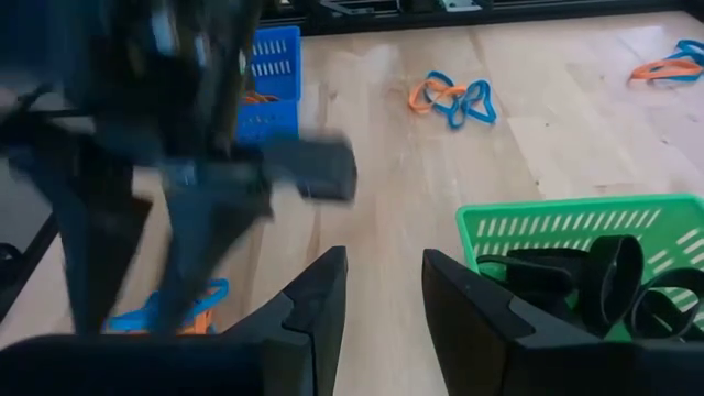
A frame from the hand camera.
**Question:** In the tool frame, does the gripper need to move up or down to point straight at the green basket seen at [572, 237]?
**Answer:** down

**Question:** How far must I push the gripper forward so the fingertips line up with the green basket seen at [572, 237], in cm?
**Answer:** 12.0

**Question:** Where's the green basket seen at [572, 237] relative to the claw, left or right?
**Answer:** right

